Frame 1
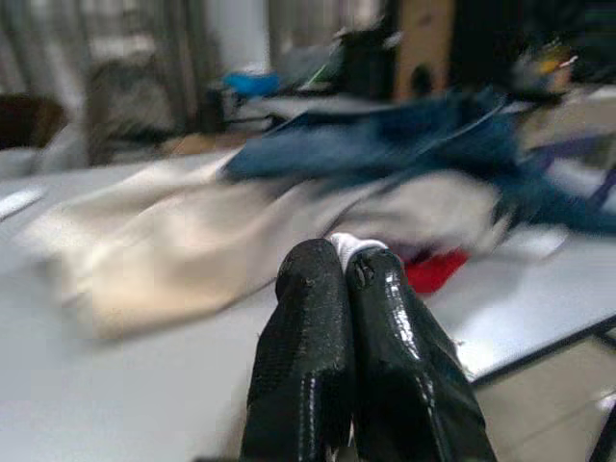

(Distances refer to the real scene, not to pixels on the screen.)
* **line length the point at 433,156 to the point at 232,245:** 21cm
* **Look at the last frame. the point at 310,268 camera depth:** 8cm
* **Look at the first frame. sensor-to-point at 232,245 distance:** 36cm
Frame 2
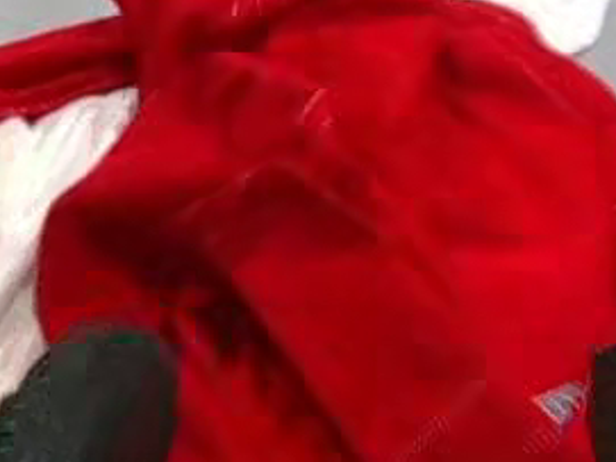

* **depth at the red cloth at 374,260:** 19cm
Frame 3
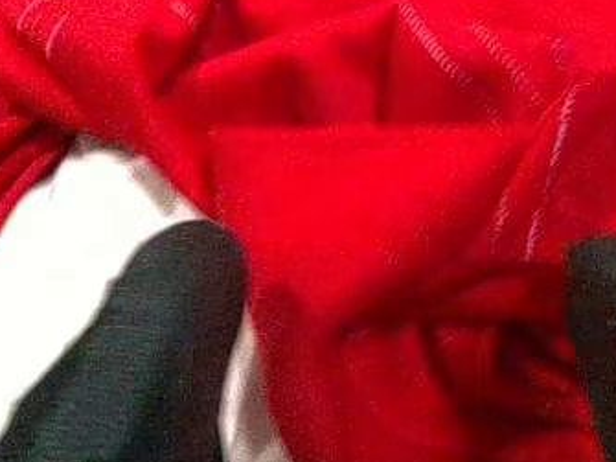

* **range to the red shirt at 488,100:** 12cm
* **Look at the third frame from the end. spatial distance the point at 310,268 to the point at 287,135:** 35cm
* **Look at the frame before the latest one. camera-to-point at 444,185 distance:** 24cm
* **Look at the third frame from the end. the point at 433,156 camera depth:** 37cm
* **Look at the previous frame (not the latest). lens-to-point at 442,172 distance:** 24cm
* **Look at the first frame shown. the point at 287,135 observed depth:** 41cm
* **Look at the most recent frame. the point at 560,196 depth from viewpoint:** 11cm
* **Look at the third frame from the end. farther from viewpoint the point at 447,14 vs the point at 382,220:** The point at 447,14
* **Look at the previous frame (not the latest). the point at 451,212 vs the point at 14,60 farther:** The point at 14,60
